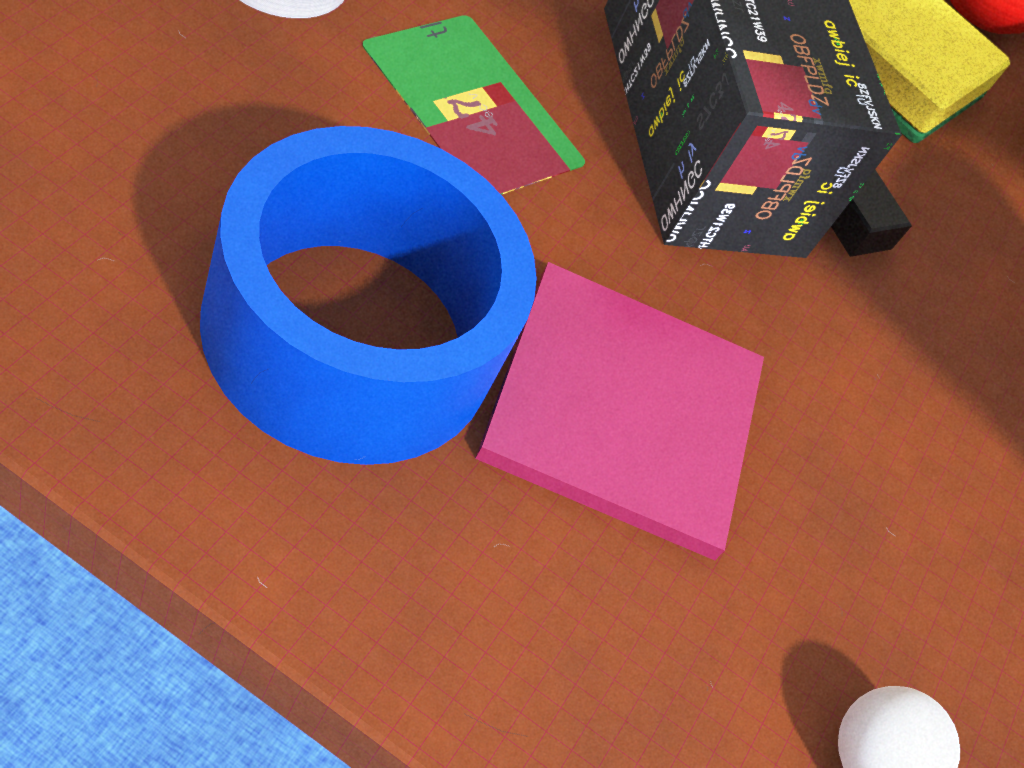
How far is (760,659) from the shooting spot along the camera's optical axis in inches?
17.06

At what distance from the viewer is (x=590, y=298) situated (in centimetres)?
48.5

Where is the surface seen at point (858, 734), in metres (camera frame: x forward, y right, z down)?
(0.402, 0.103, 0.104)

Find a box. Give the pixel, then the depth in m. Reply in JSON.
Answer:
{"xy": [751, 117], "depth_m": 0.467}

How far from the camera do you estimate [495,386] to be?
46.0 centimetres

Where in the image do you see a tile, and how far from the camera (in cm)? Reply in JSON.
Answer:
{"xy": [626, 411], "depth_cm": 46.2}

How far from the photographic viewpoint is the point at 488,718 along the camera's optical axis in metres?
0.393

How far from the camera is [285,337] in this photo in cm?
38.6

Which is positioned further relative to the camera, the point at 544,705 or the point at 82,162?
the point at 82,162

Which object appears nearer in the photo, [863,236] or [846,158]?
[846,158]

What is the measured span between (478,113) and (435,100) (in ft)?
0.057

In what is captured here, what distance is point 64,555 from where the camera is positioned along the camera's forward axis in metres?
1.099

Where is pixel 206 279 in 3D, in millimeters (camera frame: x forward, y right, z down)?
(447, -101, -34)

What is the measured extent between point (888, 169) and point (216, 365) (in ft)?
1.048

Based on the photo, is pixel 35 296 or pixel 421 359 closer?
pixel 421 359

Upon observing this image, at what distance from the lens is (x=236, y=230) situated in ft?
1.316

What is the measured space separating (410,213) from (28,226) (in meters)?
0.123

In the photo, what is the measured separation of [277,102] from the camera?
0.501 meters

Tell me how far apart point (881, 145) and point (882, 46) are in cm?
12.8
